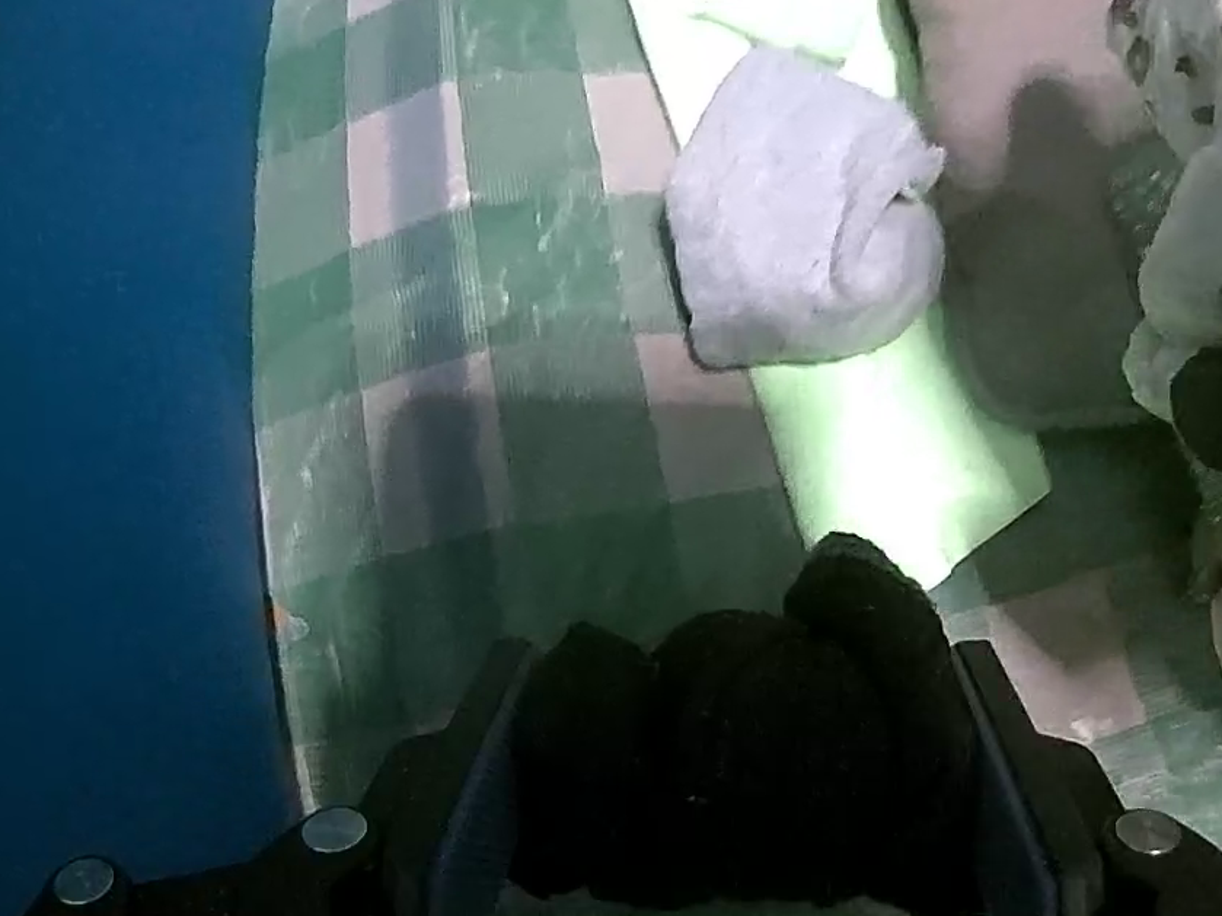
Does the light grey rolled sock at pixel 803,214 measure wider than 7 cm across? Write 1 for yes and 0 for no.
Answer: 0
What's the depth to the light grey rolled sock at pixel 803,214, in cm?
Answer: around 15.7 cm
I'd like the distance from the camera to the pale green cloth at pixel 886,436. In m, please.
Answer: around 0.185 m
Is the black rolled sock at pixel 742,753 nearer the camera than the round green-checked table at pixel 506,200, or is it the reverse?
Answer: the black rolled sock
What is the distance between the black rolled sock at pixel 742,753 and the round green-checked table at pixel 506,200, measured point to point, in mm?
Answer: around 132 mm
